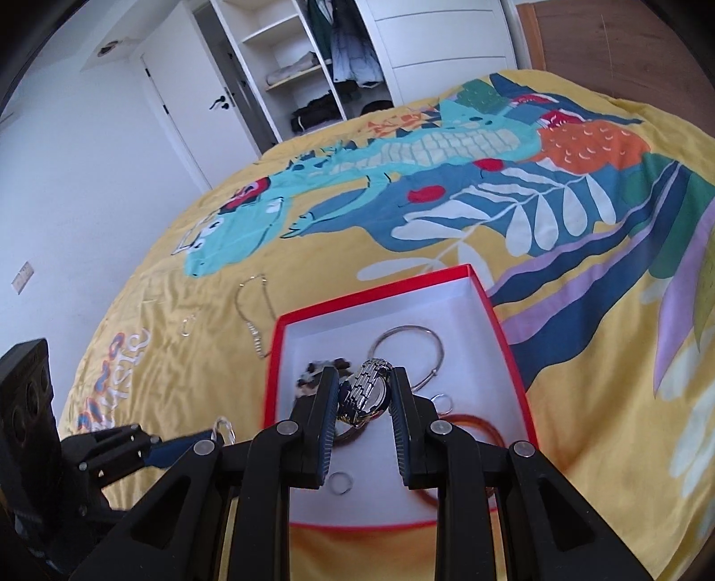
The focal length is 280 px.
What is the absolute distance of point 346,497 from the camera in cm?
18.3

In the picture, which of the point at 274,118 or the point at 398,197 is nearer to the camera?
the point at 398,197

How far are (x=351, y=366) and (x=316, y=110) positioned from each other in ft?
5.226

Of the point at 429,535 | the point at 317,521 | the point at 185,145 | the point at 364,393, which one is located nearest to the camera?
the point at 364,393

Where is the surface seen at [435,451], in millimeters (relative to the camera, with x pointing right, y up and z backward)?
(21, -42, -70)

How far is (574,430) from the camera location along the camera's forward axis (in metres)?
0.146

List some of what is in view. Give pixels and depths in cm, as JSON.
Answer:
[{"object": "steel watch", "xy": [367, 391], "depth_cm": 10.9}]

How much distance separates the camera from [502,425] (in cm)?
17.4

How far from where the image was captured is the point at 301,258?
402 millimetres

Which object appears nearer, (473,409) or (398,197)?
(473,409)

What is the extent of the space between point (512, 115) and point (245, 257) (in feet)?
2.336

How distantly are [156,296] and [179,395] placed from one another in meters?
0.363

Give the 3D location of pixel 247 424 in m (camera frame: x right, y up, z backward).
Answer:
(-0.122, -0.125, -0.254)

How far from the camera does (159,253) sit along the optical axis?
0.763 m

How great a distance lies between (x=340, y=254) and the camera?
1.223 feet

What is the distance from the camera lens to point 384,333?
270 mm

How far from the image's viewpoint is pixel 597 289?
0.643ft

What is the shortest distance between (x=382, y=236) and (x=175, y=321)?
0.404m
